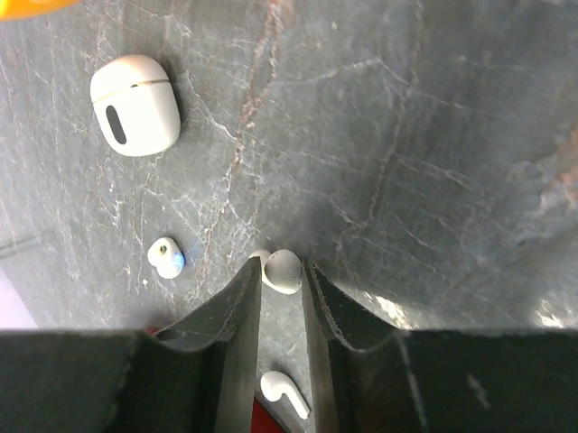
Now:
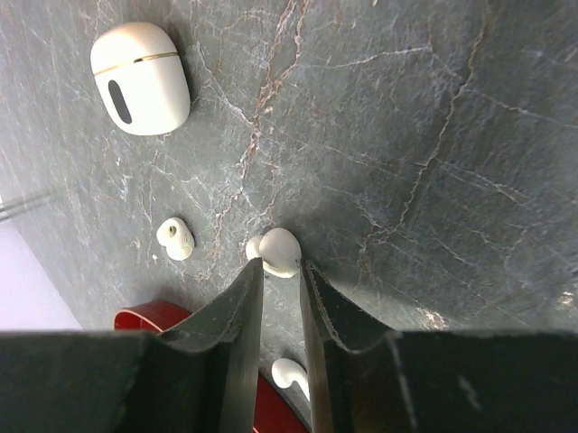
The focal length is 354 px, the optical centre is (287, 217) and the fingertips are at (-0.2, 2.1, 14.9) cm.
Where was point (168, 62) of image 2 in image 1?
[161, 87]
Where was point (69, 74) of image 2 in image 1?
[68, 109]
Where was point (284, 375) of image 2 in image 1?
[273, 388]
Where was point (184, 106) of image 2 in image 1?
[175, 127]
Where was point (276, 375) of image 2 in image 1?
[265, 388]
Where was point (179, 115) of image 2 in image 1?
[171, 133]
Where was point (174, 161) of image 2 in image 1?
[165, 181]
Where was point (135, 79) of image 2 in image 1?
[131, 103]
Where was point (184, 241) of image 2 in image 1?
[174, 259]
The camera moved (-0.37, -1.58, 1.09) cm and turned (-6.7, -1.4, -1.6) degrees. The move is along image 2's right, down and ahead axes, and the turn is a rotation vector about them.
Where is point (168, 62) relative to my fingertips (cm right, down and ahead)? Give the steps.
Match in image 1: (161, 87)
Lens distortion: small
Without the rotation = (161, 87) rotated by (6.7, 1.4, 1.6) degrees = (169, 35)
Shift in y = 35 - 62 = -27 px
Pixels from centre = 35 - 217 = -182 px
Depth = (focal length * move down - pixels from centre * move ahead) / shift = (354 * (-1.58) - (-182) * 1.09) / (-27) = (-559.32 - (-198.38)) / (-27) = -360.94 / (-27) = 13.4 cm
Right of the camera = (x - centre x) * depth / focal length = (168 - 287) * 13.4 / 354 = -4.5 cm
Down from the camera = (y - centre y) * depth / focal length = (62 - 217) * 13.4 / 354 = -5.9 cm
Offset = (right, down, depth) - fingertips = (-4.5, -5.9, 13.4) - (-0.2, 2.1, 14.9) = (-4.3, -8.0, -1.5) cm
Between the fingers? no
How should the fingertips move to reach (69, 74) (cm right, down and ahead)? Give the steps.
Match in image 1: (68, 109)
Lens distortion: small
Without the rotation = (68, 109) rotated by (6.7, 1.4, 1.6) degrees = (74, 58)
Shift in y = 58 - 74 = -16 px
Pixels from centre = 58 - 217 = -159 px
Depth = (focal length * move down - pixels from centre * move ahead) / shift = (354 * (-1.58) - (-159) * 1.09) / (-16) = (-559.32 - (-173.31)) / (-16) = -386.01 / (-16) = 24.1 cm
Right of the camera ~ -15.0 cm
Down from the camera ~ -9.9 cm
Offset = (right, down, depth) - fingertips = (-15.0, -9.9, 24.1) - (-0.2, 2.1, 14.9) = (-14.8, -12.0, 9.2) cm
Between the fingers? no
